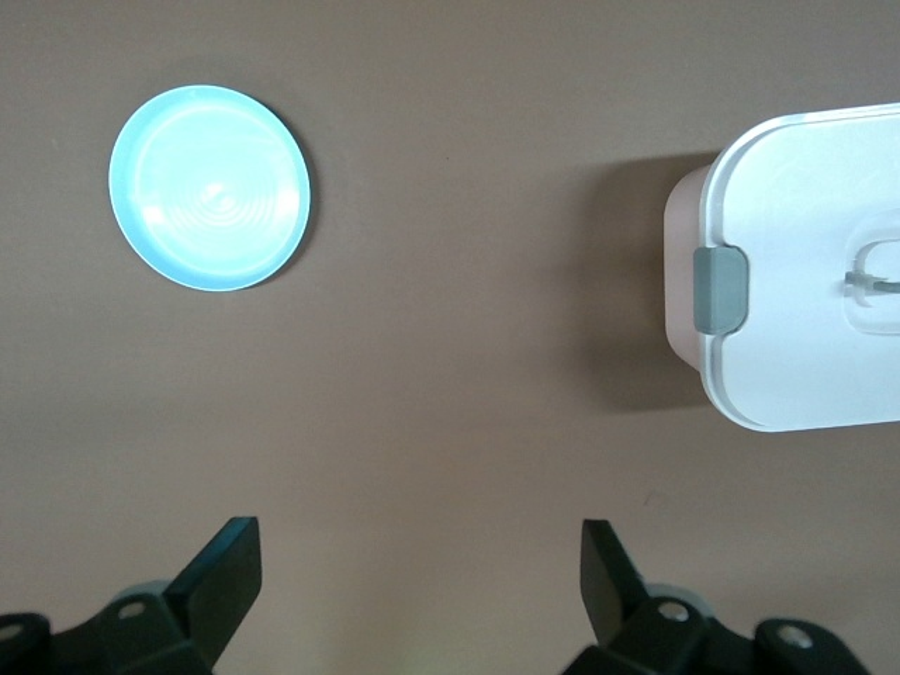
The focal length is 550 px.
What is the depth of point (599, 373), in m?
0.569
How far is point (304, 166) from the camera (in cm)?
50.3
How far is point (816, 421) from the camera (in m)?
0.423
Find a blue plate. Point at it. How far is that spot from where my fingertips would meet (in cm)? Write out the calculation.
Where the fingertips would meet: at (420, 549), depth ≈ 16.4 cm
Blue plate: at (211, 190), depth ≈ 51.5 cm
Ahead = object depth − fingertip depth = 51.5 − 16.4 = 35.1 cm
Right of the fingertips ≈ -22.0 cm
Down from the fingertips ≈ -20.7 cm
Total distance = √(ahead² + right² + down²) = √(35.1² + (-22.0)² + (-20.7)²) = 46.3 cm
